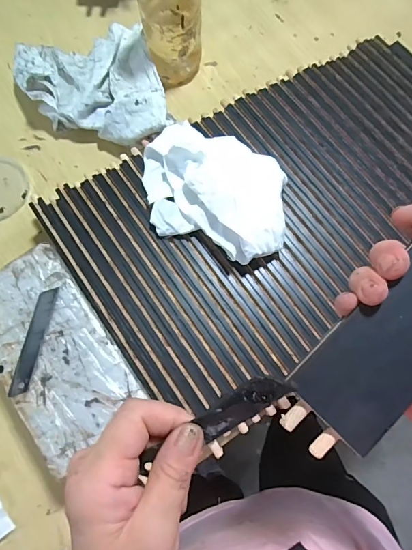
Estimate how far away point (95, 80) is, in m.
0.445
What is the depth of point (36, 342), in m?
0.353
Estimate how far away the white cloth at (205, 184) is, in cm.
39.2
